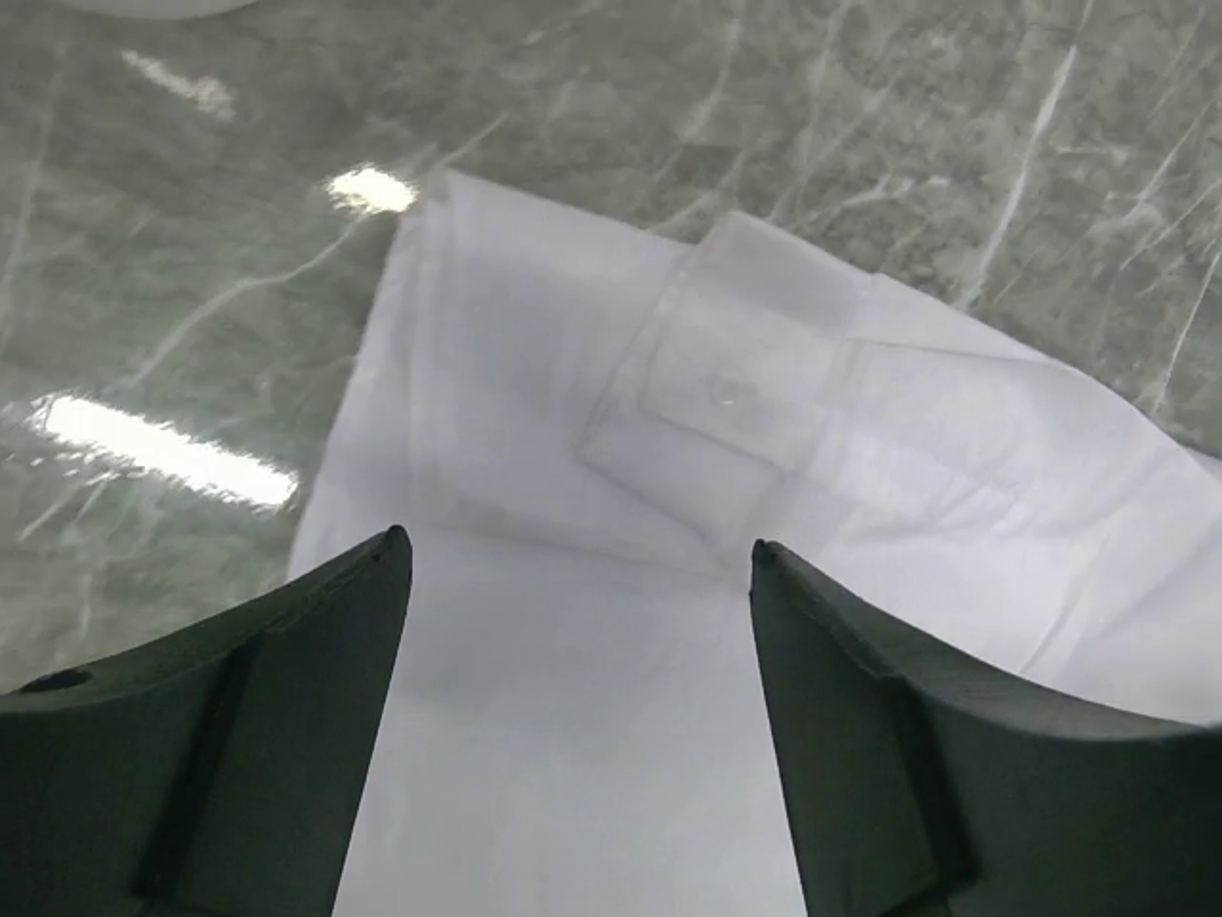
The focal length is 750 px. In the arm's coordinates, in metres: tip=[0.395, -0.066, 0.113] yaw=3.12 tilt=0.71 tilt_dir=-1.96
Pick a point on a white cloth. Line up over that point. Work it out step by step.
White cloth: pixel (592, 405)
Where the gripper would land: (500, 449)
Error right in the picture: about 0.031 m
Error up in the picture: about 0.013 m
Picture right, in the arm's axes = (cos(yaw), sin(yaw)) = (cos(3.12), sin(3.12)) = (-1.000, 0.022)
Picture up, in the arm's axes = (-sin(yaw), cos(yaw)) = (-0.022, -1.000)
Move = error right * picture right + error up * picture up = 0.031 * (-1.000, 0.022) + 0.013 * (-0.022, -1.000) = (-0.031, -0.012) m
Target = tip + move = (0.395, -0.066) + (-0.031, -0.012) = (0.364, -0.078) m
Length of the move = sqrt((-0.031)^2 + (-0.012)^2) = 0.033 m
Lined up already (within 0.02 m)? 0.033 >= 0.02, so no
